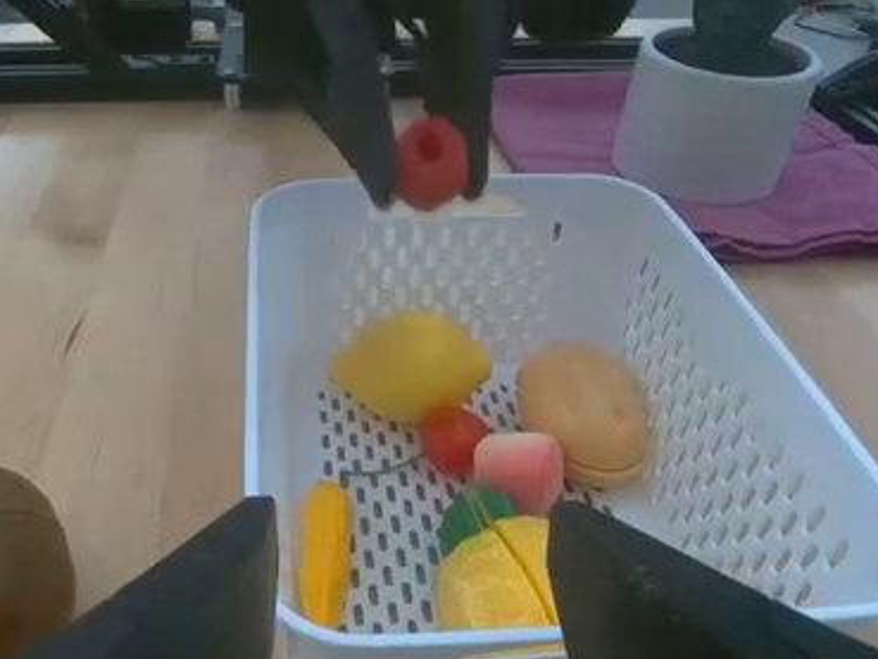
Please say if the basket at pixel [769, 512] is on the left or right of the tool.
Right

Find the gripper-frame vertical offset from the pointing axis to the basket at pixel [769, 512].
47 mm down

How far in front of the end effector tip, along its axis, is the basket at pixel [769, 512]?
102 mm

